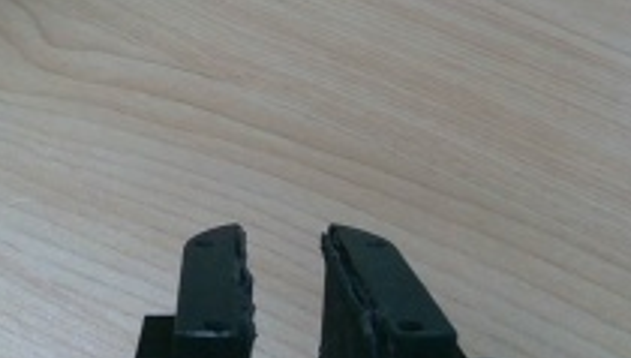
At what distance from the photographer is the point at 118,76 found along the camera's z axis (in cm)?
20.8

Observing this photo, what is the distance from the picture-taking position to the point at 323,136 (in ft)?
0.659

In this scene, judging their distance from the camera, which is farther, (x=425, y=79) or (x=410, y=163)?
(x=425, y=79)

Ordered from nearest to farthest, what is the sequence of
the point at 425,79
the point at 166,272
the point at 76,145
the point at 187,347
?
the point at 187,347
the point at 166,272
the point at 76,145
the point at 425,79

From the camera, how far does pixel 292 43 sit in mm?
225

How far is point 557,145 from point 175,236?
11.7 centimetres

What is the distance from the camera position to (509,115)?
21.4 cm

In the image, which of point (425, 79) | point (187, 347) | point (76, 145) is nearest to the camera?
point (187, 347)

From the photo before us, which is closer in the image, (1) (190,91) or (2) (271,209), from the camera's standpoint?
(2) (271,209)

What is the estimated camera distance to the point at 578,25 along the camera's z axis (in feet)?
0.801

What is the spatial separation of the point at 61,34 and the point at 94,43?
0.013m

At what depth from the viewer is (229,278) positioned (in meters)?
0.086

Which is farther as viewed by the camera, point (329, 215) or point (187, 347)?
point (329, 215)

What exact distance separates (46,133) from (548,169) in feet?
0.490

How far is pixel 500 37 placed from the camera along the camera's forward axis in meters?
0.237

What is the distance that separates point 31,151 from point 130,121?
3.1cm

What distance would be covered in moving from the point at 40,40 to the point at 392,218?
131 mm

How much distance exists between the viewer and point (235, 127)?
0.200 metres

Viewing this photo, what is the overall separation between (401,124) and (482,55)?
4.4cm

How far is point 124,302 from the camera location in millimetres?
160

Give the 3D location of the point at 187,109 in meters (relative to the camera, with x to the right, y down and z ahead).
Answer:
(-0.040, -0.021, 0.202)

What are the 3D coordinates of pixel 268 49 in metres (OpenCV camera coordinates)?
(-0.016, -0.043, 0.222)

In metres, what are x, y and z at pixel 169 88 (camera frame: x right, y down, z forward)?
(-0.047, -0.029, 0.207)
